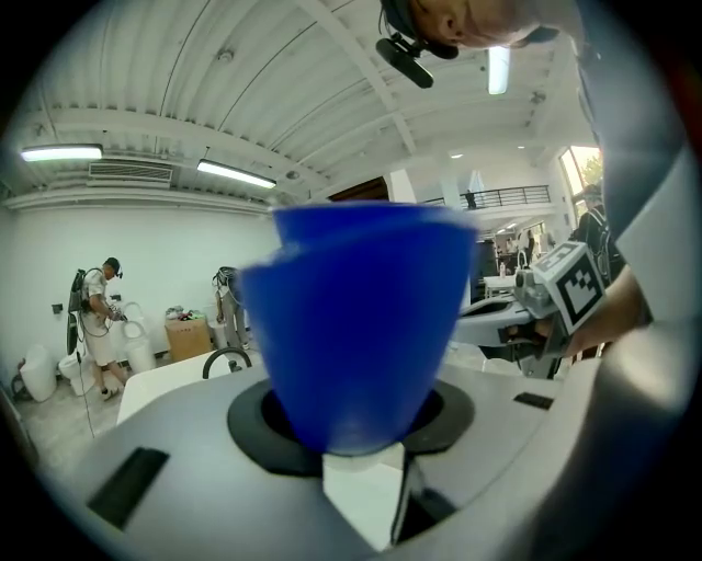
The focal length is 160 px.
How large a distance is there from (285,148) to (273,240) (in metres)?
2.17

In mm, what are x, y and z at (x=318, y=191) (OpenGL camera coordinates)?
(-596, 1668, -3038)

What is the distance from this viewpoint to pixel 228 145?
139.4 cm

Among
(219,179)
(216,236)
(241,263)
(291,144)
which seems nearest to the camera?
(291,144)

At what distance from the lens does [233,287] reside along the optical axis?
6.666ft

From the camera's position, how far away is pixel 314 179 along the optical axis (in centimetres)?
262.0

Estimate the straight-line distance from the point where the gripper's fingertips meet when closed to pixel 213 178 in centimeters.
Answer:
341.1

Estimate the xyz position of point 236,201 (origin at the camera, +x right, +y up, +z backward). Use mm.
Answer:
(-2031, 1347, -2509)

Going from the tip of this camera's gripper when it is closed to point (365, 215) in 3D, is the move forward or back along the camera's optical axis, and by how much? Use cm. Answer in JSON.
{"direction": "back", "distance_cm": 5.8}

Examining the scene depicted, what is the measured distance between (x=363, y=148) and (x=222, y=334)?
3583mm

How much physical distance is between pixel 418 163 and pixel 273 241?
10.884 ft

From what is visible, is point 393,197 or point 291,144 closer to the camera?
point 291,144

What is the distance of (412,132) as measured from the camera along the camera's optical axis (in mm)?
1739

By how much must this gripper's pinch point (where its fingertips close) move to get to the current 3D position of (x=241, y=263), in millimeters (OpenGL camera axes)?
(-2150, 290, -2869)

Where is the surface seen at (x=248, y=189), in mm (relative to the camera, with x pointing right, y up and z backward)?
(-1930, 1666, -2688)

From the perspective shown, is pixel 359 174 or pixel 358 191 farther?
pixel 358 191

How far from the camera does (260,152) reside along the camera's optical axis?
1749 millimetres

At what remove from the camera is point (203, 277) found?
2345mm

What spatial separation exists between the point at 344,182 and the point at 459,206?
188.7 centimetres

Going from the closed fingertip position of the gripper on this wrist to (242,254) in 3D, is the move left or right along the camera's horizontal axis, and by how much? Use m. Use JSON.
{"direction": "left", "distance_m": 2.143}

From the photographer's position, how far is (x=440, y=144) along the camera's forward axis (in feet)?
5.91

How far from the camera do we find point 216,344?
2.18 meters

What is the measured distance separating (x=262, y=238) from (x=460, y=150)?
3.96 metres

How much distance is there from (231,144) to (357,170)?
1.90m

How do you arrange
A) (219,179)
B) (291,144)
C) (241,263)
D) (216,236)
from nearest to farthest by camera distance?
(291,144), (219,179), (216,236), (241,263)

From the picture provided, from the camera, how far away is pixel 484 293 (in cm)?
201.2

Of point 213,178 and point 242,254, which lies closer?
point 213,178
